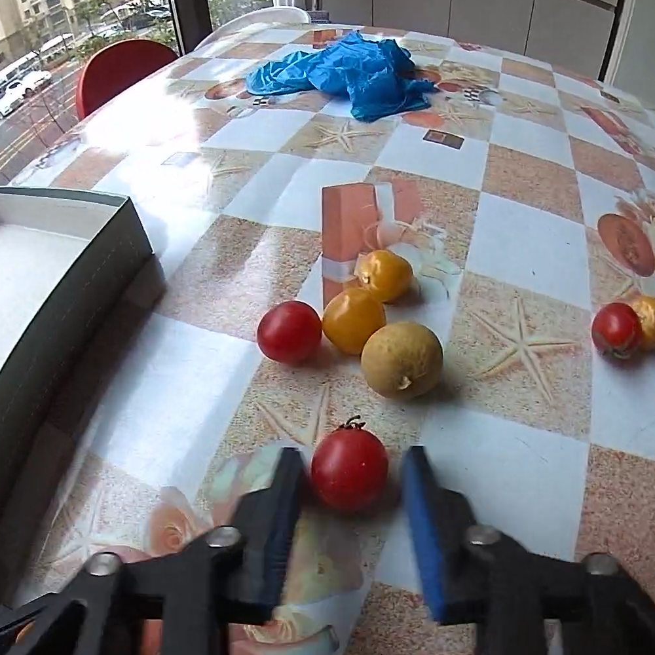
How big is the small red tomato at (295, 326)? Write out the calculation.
Actual span ~ 2.3 cm
Edges: (267, 356), (313, 309)
Span in pixels = sqrt((313 - 267)**2 + (356 - 309)**2) = 66 px
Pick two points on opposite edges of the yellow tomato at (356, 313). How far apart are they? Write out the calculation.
Actual span ~ 2.2 cm
Edges: (332, 343), (372, 295)
Span in pixels = sqrt((372 - 332)**2 + (343 - 295)**2) = 62 px
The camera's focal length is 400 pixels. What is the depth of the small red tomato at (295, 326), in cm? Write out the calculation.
Distance = focal length * actual span / span in pixels = 400 * 2.3 / 66 = 13.9 cm
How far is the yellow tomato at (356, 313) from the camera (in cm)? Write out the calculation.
Distance = focal length * actual span / span in pixels = 400 * 2.2 / 62 = 14.2 cm
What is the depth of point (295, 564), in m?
0.113
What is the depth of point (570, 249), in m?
0.182
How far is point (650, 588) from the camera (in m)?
0.099
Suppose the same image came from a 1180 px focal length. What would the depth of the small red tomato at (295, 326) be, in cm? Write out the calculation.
Distance = focal length * actual span / span in pixels = 1180 * 2.3 / 66 = 41.1 cm
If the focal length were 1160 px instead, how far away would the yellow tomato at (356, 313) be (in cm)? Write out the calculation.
Distance = focal length * actual span / span in pixels = 1160 * 2.2 / 62 = 41.2 cm
